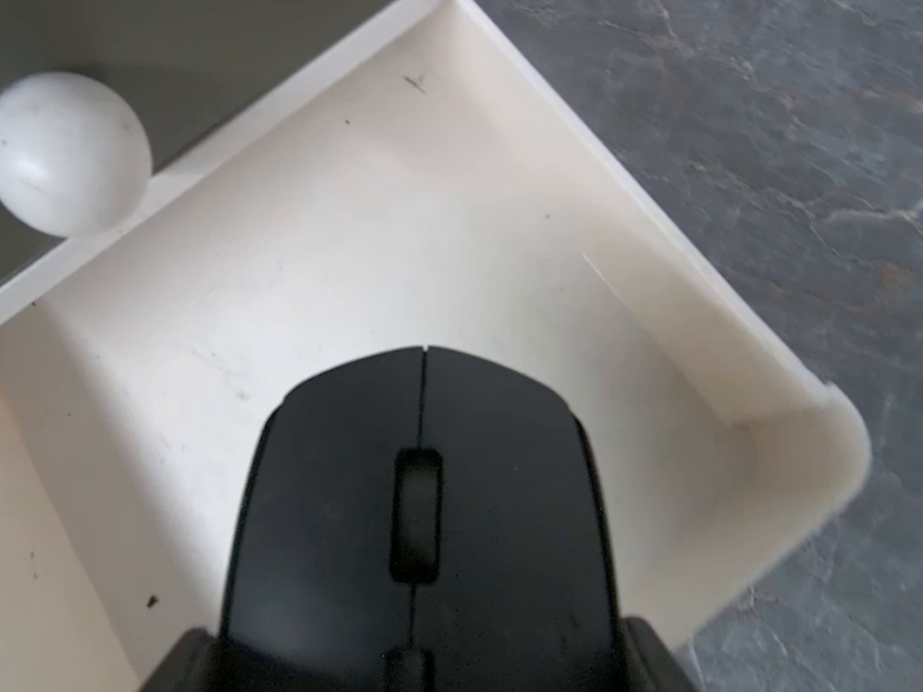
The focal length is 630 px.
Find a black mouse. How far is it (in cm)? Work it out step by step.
Position in the image: (422, 665)
Endpoints: (222, 616), (616, 620)
Size in pixels = √((616 - 222)² + (620 - 616)²) = 394 px
Physical size ≈ 5.2 cm
Distance = focal length · physical size / size in pixels = 630 · 5.2 / 394 = 8.3 cm
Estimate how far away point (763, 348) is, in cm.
13.9
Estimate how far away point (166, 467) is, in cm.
20.1
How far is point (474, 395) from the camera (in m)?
0.09
